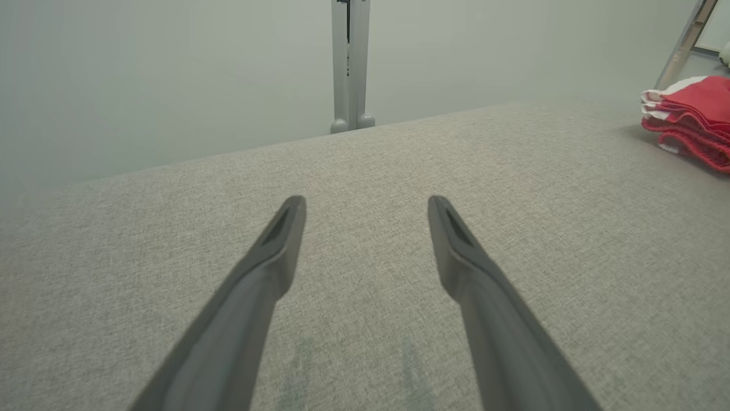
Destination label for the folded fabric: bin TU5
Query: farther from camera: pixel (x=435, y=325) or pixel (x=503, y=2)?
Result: Pixel (x=503, y=2)
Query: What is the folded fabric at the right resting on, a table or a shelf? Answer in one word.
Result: Table
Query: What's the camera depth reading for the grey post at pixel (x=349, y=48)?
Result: 0.593 meters
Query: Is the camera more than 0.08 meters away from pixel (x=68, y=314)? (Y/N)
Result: Y
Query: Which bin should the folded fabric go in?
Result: Bin TU5
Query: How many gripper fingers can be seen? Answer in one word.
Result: Two
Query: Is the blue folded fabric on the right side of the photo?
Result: The folded fabric on the right is red and white, not blue.
